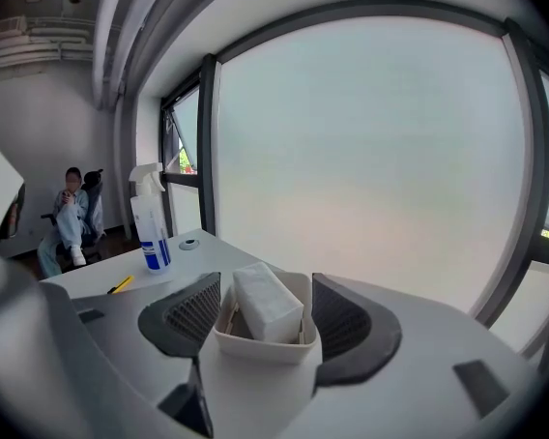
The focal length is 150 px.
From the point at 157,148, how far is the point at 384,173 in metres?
1.941

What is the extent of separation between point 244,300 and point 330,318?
4.84 inches

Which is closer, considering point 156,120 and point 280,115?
point 280,115

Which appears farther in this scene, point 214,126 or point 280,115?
point 214,126

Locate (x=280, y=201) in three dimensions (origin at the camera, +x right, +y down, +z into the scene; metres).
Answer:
(0.031, -0.086, 0.699)

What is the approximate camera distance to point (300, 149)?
578mm

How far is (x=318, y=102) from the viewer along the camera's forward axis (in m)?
0.475

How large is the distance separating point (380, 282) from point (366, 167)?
1.527ft

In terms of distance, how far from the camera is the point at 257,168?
723mm

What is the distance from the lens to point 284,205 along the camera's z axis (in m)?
0.692

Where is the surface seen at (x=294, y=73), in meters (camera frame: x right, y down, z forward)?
(0.102, -0.647, 0.474)

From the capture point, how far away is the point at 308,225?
0.651m

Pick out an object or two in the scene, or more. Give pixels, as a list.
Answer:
- holder (259, 345)

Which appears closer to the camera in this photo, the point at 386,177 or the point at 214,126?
the point at 386,177

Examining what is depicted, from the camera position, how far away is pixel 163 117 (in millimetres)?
1120

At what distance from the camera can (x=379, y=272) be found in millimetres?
522

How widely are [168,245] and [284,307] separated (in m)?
0.423

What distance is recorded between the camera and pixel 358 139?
0.450 m
